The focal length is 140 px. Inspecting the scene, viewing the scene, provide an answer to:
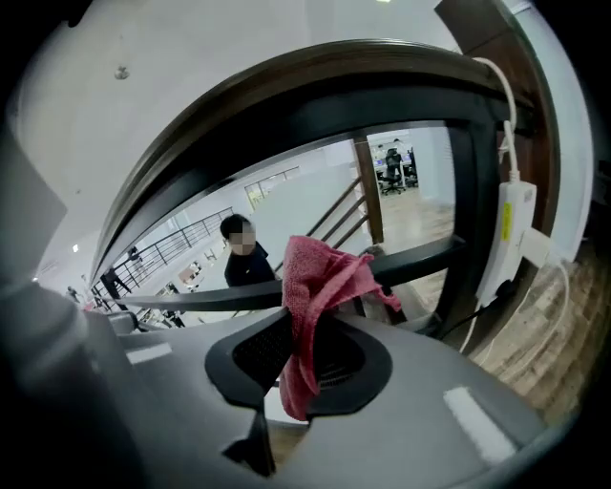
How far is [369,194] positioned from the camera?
50.83 inches

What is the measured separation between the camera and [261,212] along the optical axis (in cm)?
160.3

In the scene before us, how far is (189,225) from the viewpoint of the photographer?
4750 millimetres

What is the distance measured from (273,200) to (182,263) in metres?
4.637

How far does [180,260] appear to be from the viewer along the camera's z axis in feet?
12.846

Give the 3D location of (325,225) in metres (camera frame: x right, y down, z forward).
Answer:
(0.219, -0.145, 1.543)

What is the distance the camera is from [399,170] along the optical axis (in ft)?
10.444

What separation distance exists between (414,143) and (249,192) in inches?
281.78

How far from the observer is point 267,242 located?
5.692 feet

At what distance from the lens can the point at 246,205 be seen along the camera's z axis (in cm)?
735.5

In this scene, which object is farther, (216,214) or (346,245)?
(216,214)

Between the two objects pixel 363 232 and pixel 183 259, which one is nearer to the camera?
pixel 363 232

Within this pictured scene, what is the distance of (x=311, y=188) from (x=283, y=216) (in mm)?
437

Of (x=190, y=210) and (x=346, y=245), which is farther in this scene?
(x=190, y=210)

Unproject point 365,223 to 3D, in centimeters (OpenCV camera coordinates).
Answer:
(65.9, -16.7, 150.1)

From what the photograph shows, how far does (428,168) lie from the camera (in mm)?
1968

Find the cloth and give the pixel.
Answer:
[311, 296]

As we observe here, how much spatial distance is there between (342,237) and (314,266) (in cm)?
151.4
